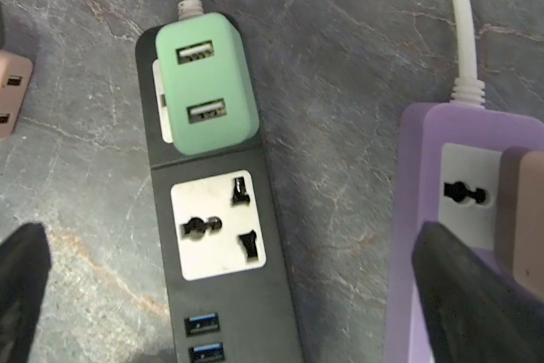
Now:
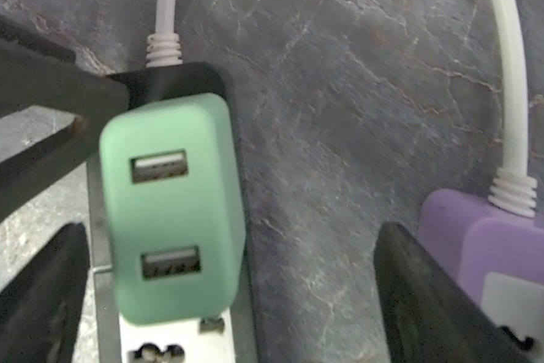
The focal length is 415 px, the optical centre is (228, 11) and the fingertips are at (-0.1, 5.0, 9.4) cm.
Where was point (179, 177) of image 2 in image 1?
[208, 57]
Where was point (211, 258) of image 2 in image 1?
[233, 108]
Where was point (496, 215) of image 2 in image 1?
[450, 104]
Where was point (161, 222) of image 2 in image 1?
[198, 87]
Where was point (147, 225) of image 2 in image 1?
[189, 89]
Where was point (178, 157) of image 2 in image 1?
[207, 46]
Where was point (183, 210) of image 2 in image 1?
[212, 78]
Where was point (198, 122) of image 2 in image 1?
[219, 24]
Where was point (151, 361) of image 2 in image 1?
[198, 232]
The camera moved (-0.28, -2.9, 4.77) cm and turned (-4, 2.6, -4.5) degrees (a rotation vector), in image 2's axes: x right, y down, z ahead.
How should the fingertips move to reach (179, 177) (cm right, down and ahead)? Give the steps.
Same point in image 1: (208, 57)
Lens distortion: small
Without the rotation = (208, 57) rotated by (4, -2.6, 4.5) degrees = (187, 26)
Disparity in y = 26 - 177 = -151 px
Pixels from centre = 26 - 11 = 15 px
Depth = (focal length * move down - pixels from centre * move ahead) / disparity = (415 * (-2.9) - 15 * 4.77) / (-151) = (-1203.5 - 71.55) / (-151) = -1275.05 / (-151) = 8.4 cm
Right of the camera: about -1.0 cm
Down from the camera: about 3.1 cm
From the fingertips = (right, down, depth) - fingertips = (-1.0, 3.1, 8.4) - (-0.1, 5.0, 9.4) = (-0.9, -1.9, -1.0) cm
Between the fingers? no
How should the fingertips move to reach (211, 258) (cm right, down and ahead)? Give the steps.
Same point in image 1: (233, 108)
Lens distortion: small
Without the rotation = (233, 108) rotated by (4, -2.6, 4.5) degrees = (208, 77)
Disparity in y = 77 - 258 = -181 px
Pixels from centre = 77 - 11 = 66 px
Depth = (focal length * move down - pixels from centre * move ahead) / disparity = (415 * (-2.9) - 66 * 4.77) / (-181) = (-1203.5 - 314.82) / (-181) = -1518.32 / (-181) = 8.4 cm
Right of the camera: about -0.3 cm
Down from the camera: about 4.7 cm
From the fingertips = (right, down, depth) - fingertips = (-0.3, 4.7, 8.4) - (-0.1, 5.0, 9.4) = (-0.2, -0.3, -1.0) cm
Between the fingers? yes
